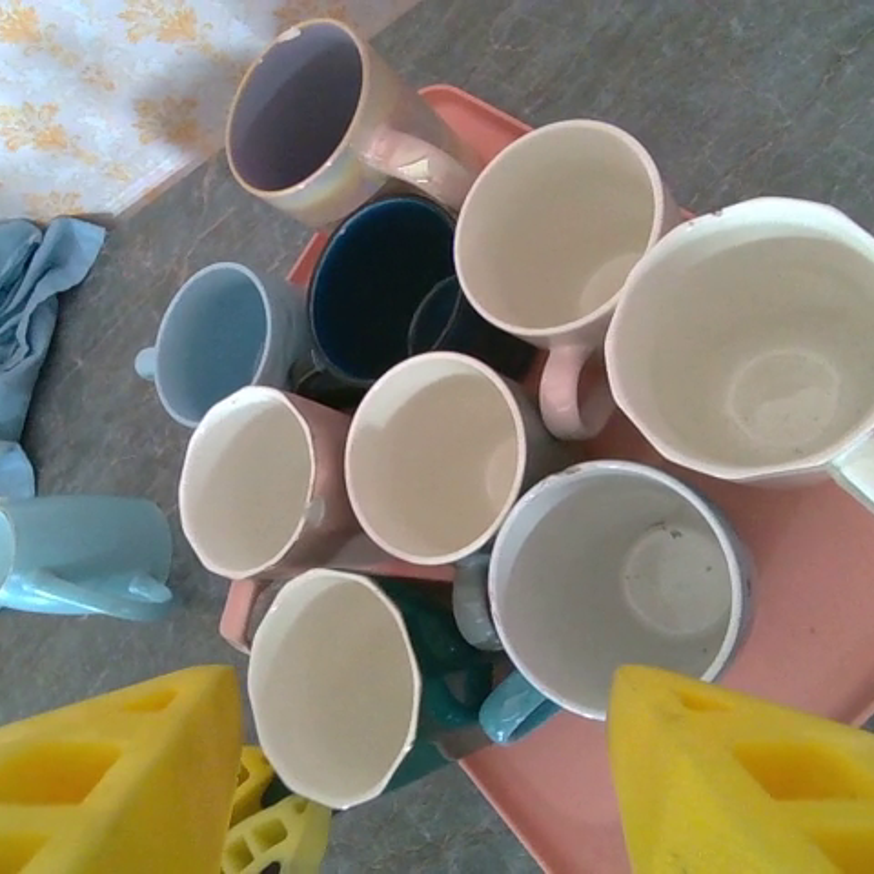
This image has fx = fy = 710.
If the robot picked up the pink tray at (854, 610) and carried it over to the white mug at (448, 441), would it move up or down in the image?
up
right or left: gripper position relative to the pink tray at (854, 610) in the photo?
left
To bring the white mug to the pink tray at (854, 610), is the motion to the right or to the left in the image?
right
Will moving the gripper forward by 7cm undershoot the pink tray at (854, 610) at the fingertips?
yes
would the gripper's fingertips end up beyond the white mug after going 10cm forward?
no
